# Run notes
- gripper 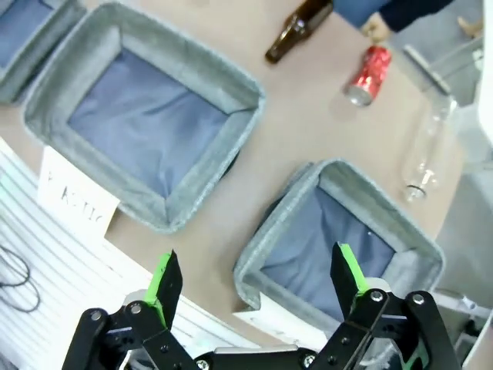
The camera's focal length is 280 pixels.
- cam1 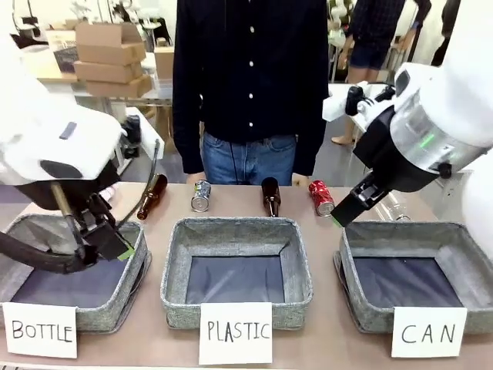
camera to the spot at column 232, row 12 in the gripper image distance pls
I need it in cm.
43.4 cm

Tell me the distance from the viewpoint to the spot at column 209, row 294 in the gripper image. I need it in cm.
40.4 cm

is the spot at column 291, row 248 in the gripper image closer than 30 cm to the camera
No

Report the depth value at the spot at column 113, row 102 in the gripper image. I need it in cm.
38.5 cm

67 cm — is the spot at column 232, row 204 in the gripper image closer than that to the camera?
Yes

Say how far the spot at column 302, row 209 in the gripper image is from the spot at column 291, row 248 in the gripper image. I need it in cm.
6.3 cm

